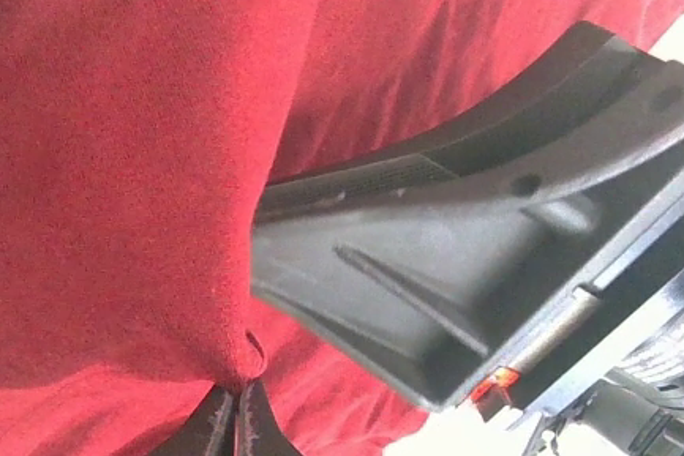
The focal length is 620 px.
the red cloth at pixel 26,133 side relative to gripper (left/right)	left
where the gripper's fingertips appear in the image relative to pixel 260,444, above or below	above
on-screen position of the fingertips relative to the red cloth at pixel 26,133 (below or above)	below
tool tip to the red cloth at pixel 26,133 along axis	0.039m
